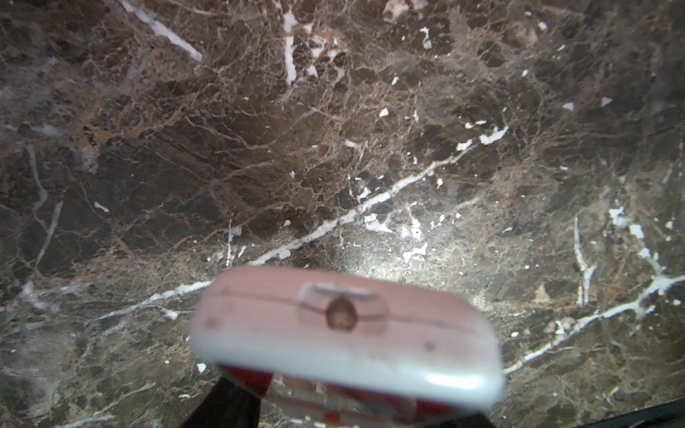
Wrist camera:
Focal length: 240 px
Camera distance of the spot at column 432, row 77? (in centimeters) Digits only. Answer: 15.9
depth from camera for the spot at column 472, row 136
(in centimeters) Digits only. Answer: 16.7
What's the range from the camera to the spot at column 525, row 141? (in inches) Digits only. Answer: 6.7
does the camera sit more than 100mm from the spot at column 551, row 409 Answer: yes
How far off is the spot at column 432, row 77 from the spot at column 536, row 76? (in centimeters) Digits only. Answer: 7.3
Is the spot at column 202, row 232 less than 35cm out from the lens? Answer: yes
